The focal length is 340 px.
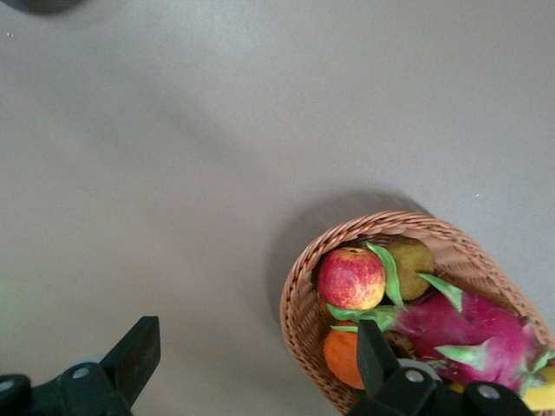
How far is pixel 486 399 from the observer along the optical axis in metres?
0.09

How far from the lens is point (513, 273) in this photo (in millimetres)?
411

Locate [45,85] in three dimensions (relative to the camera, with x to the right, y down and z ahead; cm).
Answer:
(-29.6, -16.0, 42.0)

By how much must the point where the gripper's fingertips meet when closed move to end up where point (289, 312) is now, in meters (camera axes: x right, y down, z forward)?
(0.021, 0.053, 0.220)

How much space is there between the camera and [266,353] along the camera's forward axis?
0.47 m

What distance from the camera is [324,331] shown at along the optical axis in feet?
1.46

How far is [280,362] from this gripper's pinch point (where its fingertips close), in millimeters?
345

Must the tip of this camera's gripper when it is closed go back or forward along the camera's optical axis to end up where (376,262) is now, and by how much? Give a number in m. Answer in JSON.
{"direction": "forward", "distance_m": 0.194}

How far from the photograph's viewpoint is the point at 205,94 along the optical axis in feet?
1.32

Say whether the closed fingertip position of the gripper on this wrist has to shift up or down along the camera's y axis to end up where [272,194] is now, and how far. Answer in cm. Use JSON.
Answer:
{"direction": "up", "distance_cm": 8.4}

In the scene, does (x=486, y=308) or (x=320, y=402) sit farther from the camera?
(x=320, y=402)

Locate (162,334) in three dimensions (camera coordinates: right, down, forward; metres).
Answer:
(-0.170, 0.176, 0.483)

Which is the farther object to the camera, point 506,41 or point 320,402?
point 320,402

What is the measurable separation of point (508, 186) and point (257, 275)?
1.066 feet

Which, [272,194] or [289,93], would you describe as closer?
[289,93]

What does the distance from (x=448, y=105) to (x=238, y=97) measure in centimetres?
24.2

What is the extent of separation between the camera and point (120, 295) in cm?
47.6

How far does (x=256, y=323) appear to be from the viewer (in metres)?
0.46

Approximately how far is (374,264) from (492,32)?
0.923 ft

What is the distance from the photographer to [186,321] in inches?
18.69

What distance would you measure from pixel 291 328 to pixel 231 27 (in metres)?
0.35

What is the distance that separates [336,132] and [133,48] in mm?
263

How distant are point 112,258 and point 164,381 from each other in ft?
0.67

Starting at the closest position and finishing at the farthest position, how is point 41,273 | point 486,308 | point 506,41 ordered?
point 486,308 < point 506,41 < point 41,273

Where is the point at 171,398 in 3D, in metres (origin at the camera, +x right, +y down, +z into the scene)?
(-0.166, 0.283, 0.507)

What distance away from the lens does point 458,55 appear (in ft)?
1.21

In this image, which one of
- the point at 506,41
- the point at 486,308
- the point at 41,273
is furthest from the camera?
the point at 41,273
